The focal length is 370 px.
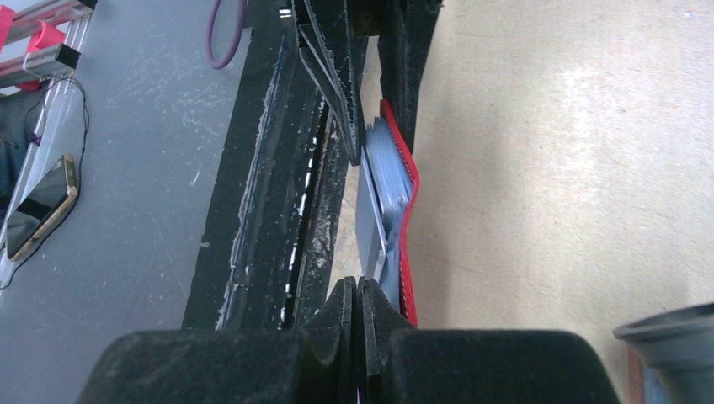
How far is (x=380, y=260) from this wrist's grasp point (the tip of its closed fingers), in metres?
0.025

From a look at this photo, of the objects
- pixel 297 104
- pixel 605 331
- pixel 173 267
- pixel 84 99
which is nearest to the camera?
pixel 605 331

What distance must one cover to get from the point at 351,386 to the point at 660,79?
0.819ft

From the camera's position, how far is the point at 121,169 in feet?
1.474

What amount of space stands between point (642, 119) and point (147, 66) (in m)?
0.540

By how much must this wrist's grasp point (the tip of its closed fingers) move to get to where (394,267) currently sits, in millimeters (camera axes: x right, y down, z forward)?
(16, -10, 12)

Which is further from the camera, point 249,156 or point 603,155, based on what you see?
point 249,156

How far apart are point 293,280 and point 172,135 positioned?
243 mm

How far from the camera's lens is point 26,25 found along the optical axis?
0.674 meters

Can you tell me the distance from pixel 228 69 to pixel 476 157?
289 millimetres

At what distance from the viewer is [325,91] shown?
0.206 metres

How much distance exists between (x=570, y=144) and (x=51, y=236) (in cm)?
62.0

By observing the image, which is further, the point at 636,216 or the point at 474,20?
the point at 474,20

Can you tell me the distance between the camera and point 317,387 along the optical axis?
0.045 metres

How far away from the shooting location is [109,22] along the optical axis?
570 millimetres

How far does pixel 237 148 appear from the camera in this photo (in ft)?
1.172

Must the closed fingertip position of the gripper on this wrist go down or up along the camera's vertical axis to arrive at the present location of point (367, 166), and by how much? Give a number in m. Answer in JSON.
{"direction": "up", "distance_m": 0.057}

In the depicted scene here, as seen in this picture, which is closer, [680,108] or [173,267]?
[680,108]

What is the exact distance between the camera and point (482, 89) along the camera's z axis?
0.260 meters

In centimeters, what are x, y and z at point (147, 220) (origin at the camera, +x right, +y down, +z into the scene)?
(-23.7, 1.6, 39.9)

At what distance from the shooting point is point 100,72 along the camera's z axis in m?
0.542

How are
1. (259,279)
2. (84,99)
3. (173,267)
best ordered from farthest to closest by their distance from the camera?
1. (84,99)
2. (173,267)
3. (259,279)

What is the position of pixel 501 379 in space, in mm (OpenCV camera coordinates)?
(12, 15, 31)

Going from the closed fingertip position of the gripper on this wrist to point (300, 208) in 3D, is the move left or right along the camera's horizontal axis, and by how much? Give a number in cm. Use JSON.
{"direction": "left", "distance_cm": 5.1}

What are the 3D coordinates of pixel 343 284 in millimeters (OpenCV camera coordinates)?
(-7, 28, 132)

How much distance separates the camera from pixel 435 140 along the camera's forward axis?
10.54 inches

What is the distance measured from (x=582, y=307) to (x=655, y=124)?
0.112 meters
